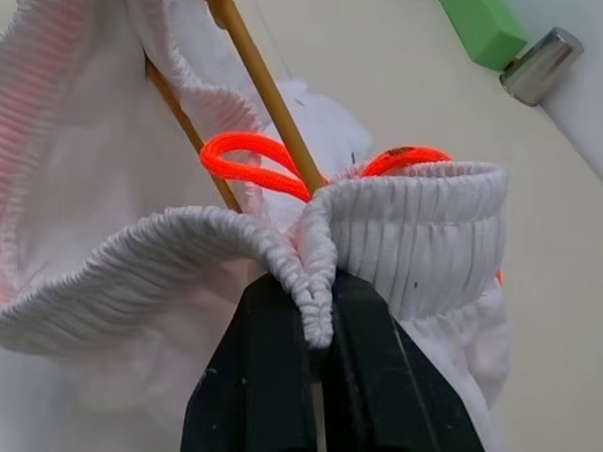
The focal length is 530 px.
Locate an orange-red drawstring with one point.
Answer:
(261,160)

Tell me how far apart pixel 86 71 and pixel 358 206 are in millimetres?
109

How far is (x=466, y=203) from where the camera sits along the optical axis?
10.2 centimetres

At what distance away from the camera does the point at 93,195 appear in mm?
167

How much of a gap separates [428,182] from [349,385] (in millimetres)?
44

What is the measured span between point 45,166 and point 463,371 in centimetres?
13.0

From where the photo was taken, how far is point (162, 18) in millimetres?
159

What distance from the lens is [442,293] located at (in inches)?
4.19

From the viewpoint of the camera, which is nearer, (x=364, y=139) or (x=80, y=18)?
(x=80, y=18)

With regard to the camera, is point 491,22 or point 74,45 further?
point 491,22

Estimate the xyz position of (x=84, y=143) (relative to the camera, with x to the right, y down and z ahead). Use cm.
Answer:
(-7.0, -2.7, 16.4)

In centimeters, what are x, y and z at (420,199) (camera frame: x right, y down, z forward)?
(2.1, -0.4, 9.5)

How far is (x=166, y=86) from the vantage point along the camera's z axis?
17.5cm

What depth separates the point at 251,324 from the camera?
0.070 meters

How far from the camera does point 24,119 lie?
0.483 ft

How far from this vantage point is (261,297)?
2.96 inches

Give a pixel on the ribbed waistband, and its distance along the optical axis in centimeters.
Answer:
(148,245), 8.5 centimeters

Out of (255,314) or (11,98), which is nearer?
(255,314)
